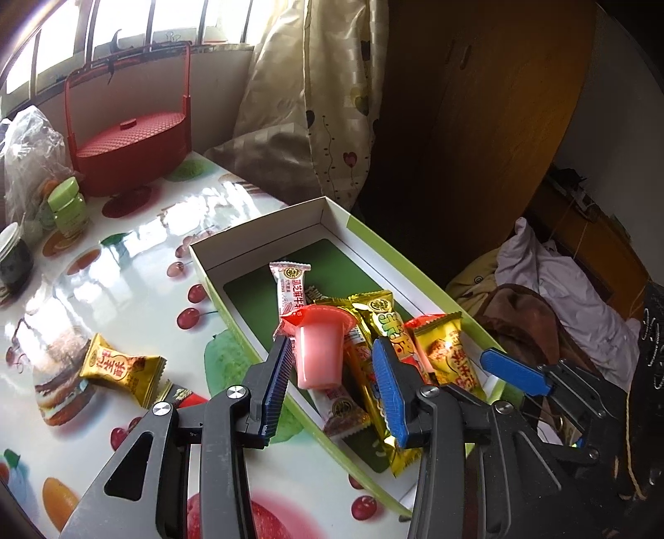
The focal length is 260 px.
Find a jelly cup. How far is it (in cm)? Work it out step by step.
Pixel: (319, 328)
Endpoints: (316, 304), (332, 387)
Span in pixels = √((332 − 316)² + (387 − 304)²) = 85 px
Real span ≈ 4.7 cm
Distance = focal length × real span ÷ span in pixels = 260 × 4.7 ÷ 85 = 14.4 cm
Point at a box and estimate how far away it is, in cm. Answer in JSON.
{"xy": [316, 232], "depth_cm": 26.9}
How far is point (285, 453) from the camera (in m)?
0.13
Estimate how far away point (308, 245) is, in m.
0.25
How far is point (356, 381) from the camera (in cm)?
15.6
